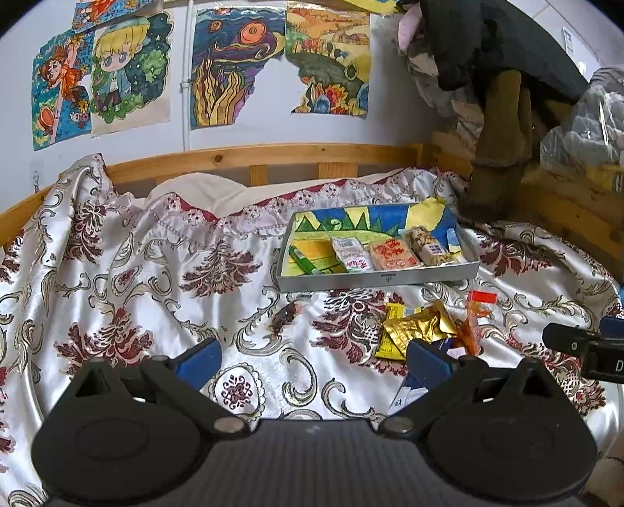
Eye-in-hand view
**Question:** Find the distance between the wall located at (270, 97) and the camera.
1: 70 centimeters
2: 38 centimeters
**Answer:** 1

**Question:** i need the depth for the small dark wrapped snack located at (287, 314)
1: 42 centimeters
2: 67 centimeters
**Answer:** 1

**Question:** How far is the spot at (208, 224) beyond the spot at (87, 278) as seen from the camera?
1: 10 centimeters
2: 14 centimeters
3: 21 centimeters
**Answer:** 3

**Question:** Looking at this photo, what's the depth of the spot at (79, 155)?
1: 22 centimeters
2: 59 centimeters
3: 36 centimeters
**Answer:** 2

